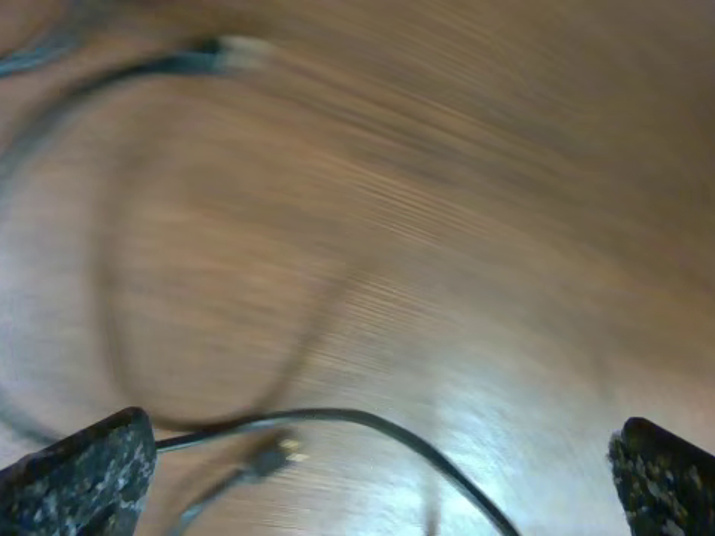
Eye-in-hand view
What distance separates the spot at [484, 222] from the camera?
a) 24.0 inches
b) 9.2 inches
c) 5.7 inches
d) 14.9 inches
Answer: b
Which lies at the greater depth: the spot at [419, 49] or the spot at [548, 390]?
a) the spot at [419, 49]
b) the spot at [548, 390]
Answer: b
how far between the spot at [508, 456] and the spot at [322, 247]
a) 30.1 inches
b) 3.0 inches
c) 14.0 inches
d) 6.5 inches
Answer: d
